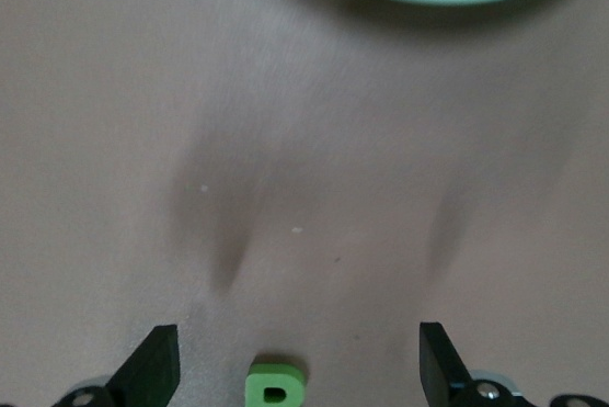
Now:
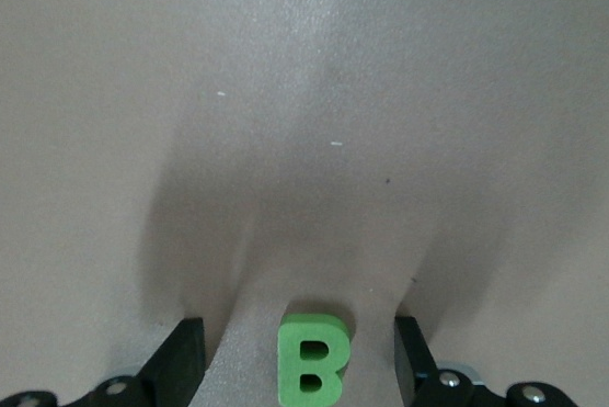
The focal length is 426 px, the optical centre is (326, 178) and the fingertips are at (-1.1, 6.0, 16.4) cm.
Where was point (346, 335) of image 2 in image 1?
[301, 382]
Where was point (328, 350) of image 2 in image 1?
[285, 395]
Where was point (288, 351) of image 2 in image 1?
[253, 396]
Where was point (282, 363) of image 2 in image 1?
[248, 405]
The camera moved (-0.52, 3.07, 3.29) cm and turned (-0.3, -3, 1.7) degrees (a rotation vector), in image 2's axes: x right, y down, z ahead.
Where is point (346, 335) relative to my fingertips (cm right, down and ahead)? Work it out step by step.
Same point in image 1: (301, 382)
Lens distortion: small
Without the rotation = (301, 382) rotated by (0.3, 3, -1.7) degrees = (329, 379)
Disparity in y = 379 - 335 = 44 px
Pixels from centre = 379 - 178 = 201 px
Depth = (focal length × move down - pixels from centre × move ahead) / disparity = (426 × 3.07 - 201 × 3.29) / 44 = (1307.82 - 661.29) / 44 = 646.53 / 44 = 14.7 cm
Right of the camera = (x - centre x) × depth / focal length = (346 - 326) × 14.7 / 426 = 0.7 cm
Down from the camera = (y - centre y) × depth / focal length = (335 - 178) × 14.7 / 426 = 5.4 cm
Offset = (right, down, depth) - fingertips = (0.7, 5.4, 14.7) - (-1.1, 6.0, 16.4) = (1.8, -0.6, -1.7) cm
Is that point where the fingertips would close? yes
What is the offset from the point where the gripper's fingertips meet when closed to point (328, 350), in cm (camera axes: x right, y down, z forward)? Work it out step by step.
Same point in image 1: (285, 395)
Lens distortion: small
Without the rotation = (285, 395) rotated by (0.3, 3, -1.7) degrees = (314, 392)
Disparity in y = 392 - 350 = 42 px
Pixels from centre = 392 - 178 = 214 px
Depth = (focal length × move down - pixels from centre × move ahead) / disparity = (426 × 3.07 - 214 × 3.29) / 42 = (1307.82 - 704.06) / 42 = 603.76 / 42 = 14.4 cm
Right of the camera = (x - centre x) × depth / focal length = (328 - 326) × 14.4 / 426 = 0.1 cm
Down from the camera = (y - centre y) × depth / focal length = (350 - 178) × 14.4 / 426 = 5.8 cm
Offset = (right, down, depth) - fingertips = (0.1, 5.8, 14.4) - (-1.1, 6.0, 16.4) = (1.2, -0.2, -2.0) cm
Is that point where the fingertips would close? yes
